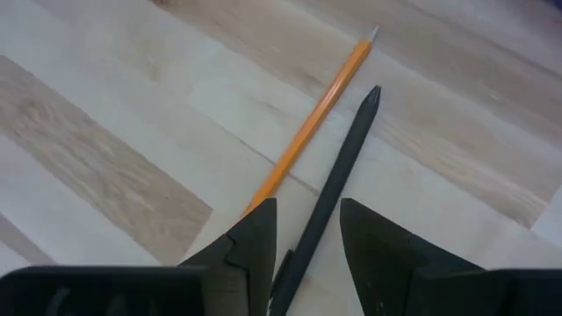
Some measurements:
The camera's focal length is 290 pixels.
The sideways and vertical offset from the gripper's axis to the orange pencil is 3 centimetres to the right and 6 centimetres up.
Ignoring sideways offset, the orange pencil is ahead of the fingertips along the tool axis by 8 centimetres.
